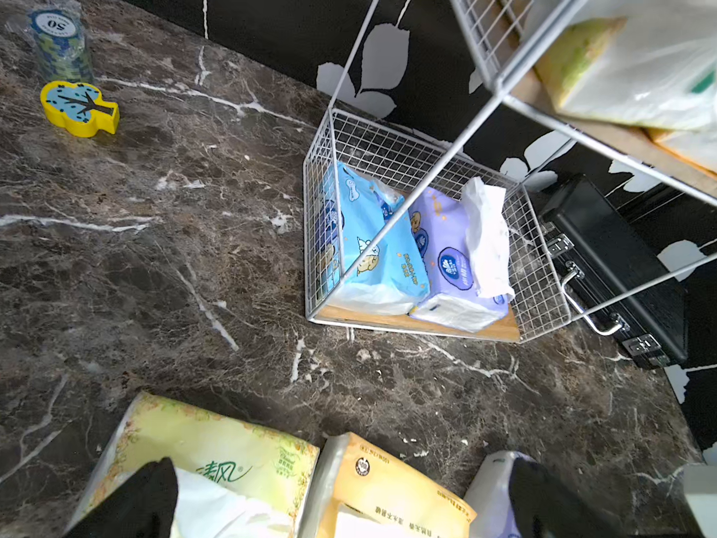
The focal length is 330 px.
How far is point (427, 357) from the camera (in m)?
0.373
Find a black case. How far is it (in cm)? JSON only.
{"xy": [616, 263], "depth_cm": 54.8}
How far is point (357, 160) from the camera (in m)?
0.464
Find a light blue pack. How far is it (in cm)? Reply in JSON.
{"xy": [389, 286], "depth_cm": 29.9}
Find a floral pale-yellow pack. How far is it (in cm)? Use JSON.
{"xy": [254, 459], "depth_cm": 20.5}
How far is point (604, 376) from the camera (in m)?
0.509
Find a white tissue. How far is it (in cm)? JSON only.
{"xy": [488, 232], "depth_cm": 34.9}
